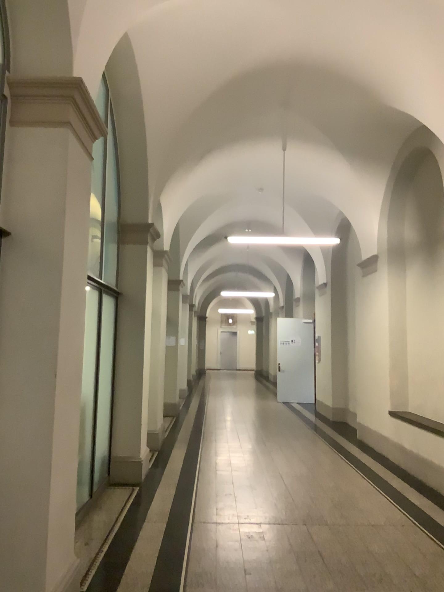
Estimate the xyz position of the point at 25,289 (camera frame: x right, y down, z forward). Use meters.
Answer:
(-1.06, 0.00, 2.68)

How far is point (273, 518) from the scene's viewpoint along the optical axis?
445 cm

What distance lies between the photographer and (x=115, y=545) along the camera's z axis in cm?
381

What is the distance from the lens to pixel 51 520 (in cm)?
256

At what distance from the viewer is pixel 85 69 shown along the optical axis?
2900 mm

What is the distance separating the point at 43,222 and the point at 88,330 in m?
2.22

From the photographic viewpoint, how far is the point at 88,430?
4.64 metres

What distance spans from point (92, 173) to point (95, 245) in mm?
1463

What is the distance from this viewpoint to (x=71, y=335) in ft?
9.01

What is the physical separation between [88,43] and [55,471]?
2416 millimetres

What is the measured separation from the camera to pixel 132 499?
4.79 m

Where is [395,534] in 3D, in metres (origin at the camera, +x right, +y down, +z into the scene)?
(1.47, 2.06, 4.17)

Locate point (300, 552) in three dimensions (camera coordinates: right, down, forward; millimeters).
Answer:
(605, 1999, 3758)

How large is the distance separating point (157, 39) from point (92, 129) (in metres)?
2.05

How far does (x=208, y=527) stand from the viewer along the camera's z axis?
4.20m

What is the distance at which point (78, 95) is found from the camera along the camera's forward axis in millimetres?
2859

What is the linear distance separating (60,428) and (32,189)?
131 cm
